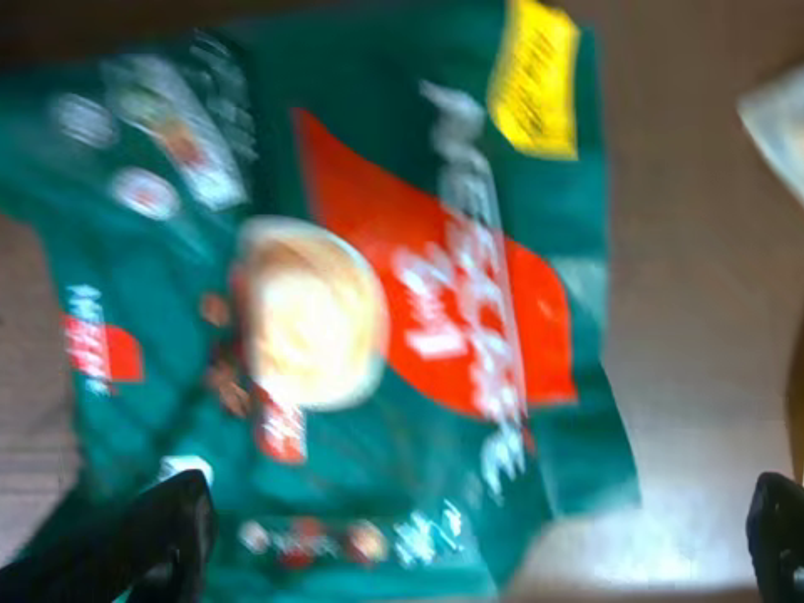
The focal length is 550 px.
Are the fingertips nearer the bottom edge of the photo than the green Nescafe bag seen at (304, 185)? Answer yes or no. yes
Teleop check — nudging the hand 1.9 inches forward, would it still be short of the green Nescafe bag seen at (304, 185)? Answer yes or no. yes
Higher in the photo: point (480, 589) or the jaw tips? the jaw tips
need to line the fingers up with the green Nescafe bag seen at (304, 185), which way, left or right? left
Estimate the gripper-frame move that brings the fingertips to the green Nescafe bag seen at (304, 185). left by 2.0 inches, up by 1.4 inches and forward by 3.3 inches
